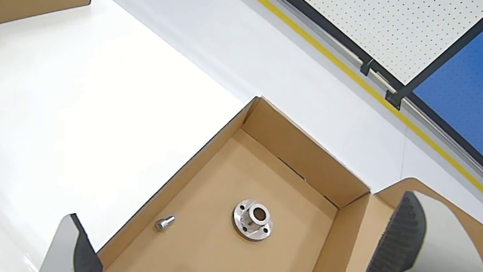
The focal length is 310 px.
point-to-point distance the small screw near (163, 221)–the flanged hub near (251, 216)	103 millimetres
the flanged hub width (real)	47 millimetres
